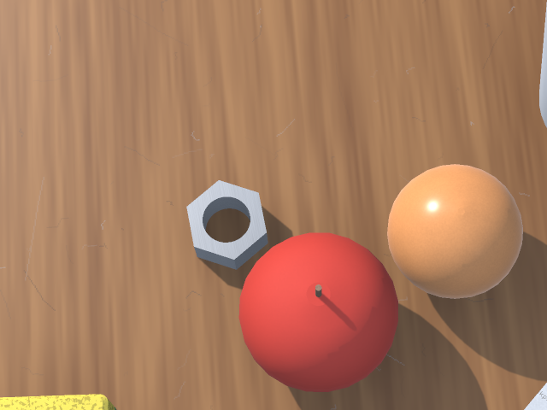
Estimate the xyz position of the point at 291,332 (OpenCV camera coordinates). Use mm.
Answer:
(7, 50, 540)

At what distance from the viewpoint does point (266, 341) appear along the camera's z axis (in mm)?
546

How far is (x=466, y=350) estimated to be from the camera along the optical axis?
0.59m

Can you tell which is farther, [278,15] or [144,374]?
[278,15]

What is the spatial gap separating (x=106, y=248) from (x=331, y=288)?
12.1cm

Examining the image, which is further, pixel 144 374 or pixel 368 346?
pixel 144 374

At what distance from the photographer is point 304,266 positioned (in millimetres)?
546

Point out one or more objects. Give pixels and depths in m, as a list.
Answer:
- nut (217, 202): 0.605 m

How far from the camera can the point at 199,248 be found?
0.59 m

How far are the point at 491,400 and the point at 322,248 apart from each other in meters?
0.10

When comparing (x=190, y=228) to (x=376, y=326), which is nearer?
(x=376, y=326)

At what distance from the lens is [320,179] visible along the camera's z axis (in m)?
0.62

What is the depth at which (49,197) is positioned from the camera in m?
0.62

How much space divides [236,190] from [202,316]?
57mm

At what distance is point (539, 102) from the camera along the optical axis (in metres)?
0.62

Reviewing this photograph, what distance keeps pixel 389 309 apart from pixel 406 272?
0.083 ft

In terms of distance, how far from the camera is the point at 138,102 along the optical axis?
2.078ft

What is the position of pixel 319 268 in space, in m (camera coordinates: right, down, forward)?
(0.018, 0.025, 0.545)
